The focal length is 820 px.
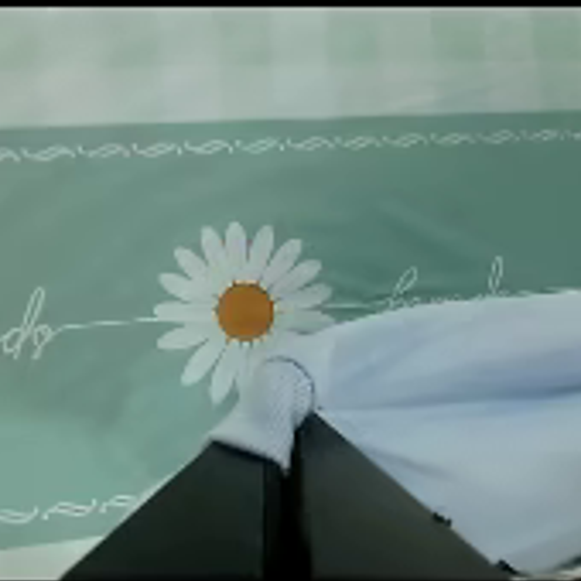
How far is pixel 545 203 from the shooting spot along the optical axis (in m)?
0.60

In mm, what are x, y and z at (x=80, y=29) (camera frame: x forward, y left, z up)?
(556, 141, 176)

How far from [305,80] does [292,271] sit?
0.14 m

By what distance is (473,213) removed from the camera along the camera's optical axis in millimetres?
586

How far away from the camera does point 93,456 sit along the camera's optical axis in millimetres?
520

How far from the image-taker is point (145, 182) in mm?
547

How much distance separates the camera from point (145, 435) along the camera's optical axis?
0.53 m

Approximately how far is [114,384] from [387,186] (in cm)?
23.1

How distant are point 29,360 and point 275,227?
7.16 inches

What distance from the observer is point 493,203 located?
590mm

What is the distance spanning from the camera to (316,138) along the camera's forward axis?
574 mm

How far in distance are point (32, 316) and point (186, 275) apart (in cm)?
10.1

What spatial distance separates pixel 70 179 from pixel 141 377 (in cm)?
13.8

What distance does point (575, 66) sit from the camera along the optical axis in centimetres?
61.8

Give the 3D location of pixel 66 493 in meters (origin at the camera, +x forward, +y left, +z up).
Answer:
(0.514, 0.141, -0.128)

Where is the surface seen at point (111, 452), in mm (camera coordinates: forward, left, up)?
(522, 114, -104)

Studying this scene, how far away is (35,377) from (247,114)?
0.23 metres

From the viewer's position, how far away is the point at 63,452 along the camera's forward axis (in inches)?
20.34
